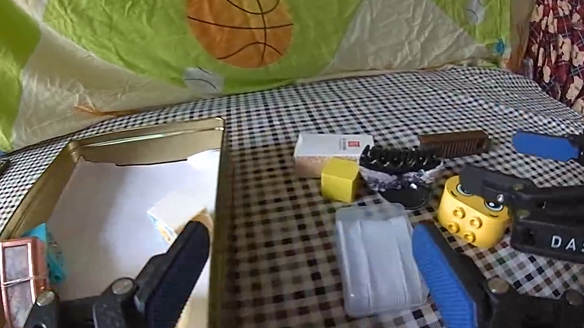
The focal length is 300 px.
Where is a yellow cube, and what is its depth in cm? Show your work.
Location: (341, 173)
Edge pixels: (335, 200), (343, 158)
Size in pixels = sqrt((343 - 335)^2 + (200 - 158)^2) = 43 px
Real size: about 3.7 cm
Distance from the camera = focal length * real size / size in pixels = 300 * 3.7 / 43 = 25.8 cm
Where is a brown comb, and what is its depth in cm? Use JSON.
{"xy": [465, 142], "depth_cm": 29.7}
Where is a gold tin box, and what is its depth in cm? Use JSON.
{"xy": [177, 140], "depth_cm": 29.2}
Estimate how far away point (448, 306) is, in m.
0.076
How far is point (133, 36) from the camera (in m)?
0.348
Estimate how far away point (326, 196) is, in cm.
25.6
